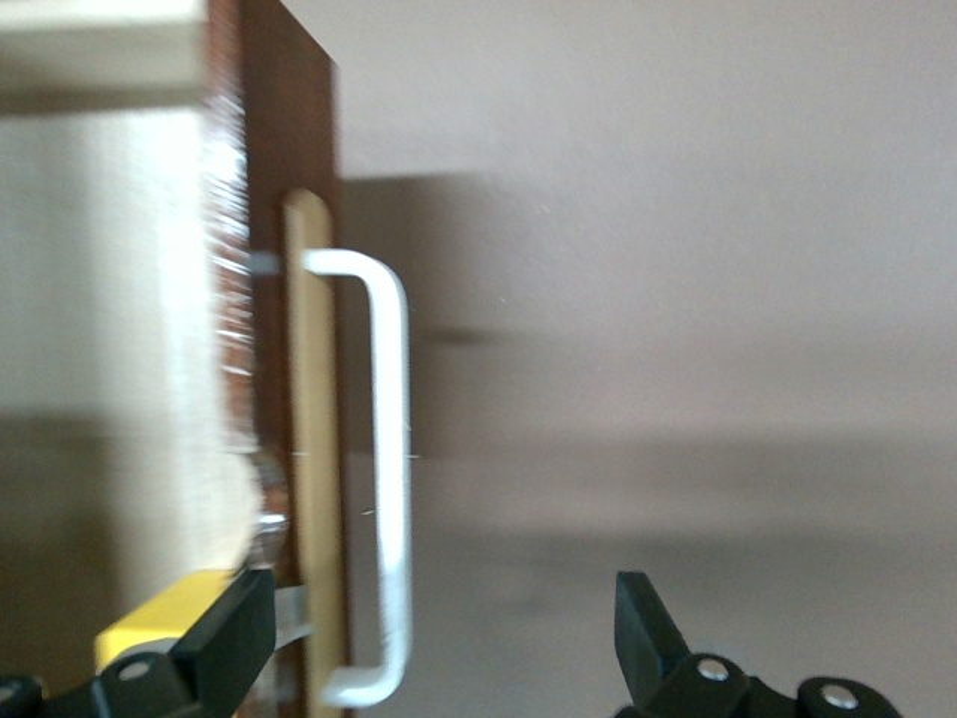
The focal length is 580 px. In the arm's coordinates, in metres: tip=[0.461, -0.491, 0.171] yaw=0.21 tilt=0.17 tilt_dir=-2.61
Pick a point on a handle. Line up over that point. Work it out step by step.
Handle: pixel (353, 687)
Going straight down, the gripper lands at: (516, 427)
Offset right in the picture ≈ -0.041 m
Offset up in the picture ≈ -0.056 m
Picture right, in the arm's axes = (cos(yaw), sin(yaw)) = (cos(0.21), sin(0.21)) = (0.978, 0.208)
Picture up, in the arm's axes = (-sin(yaw), cos(yaw)) = (-0.208, 0.978)
Move = offset right × picture right + offset up × picture up = -0.041 × (0.978, 0.208) + (-0.056) × (-0.208, 0.978) = (-0.028, -0.063) m
New position = tip + move = (0.461, -0.491) + (-0.028, -0.063) = (0.433, -0.554) m
Length of the move = √((-0.028)² + (-0.063)²) = 0.069 m
Already lined up (within 0.02 m)? 0.069 ≥ 0.02, so no
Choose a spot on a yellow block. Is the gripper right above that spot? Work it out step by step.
Yellow block: pixel (171, 612)
Going straight down, the gripper lands at: (516, 427)
Offset right in the picture ≈ -0.084 m
Offset up in the picture ≈ -0.011 m
Picture right, in the arm's axes = (cos(yaw), sin(yaw)) = (cos(0.21), sin(0.21)) = (0.978, 0.208)
Picture up, in the arm's axes = (-sin(yaw), cos(yaw)) = (-0.208, 0.978)
Move = offset right × picture right + offset up × picture up = -0.084 × (0.978, 0.208) + (-0.011) × (-0.208, 0.978) = (-0.080, -0.028) m
New position = tip + move = (0.461, -0.491) + (-0.080, -0.028) = (0.381, -0.519) m
Length of the move = √((-0.080)² + (-0.028)²) = 0.085 m
Lined up (within 0.02 m)? 0.085 ≥ 0.02, so no
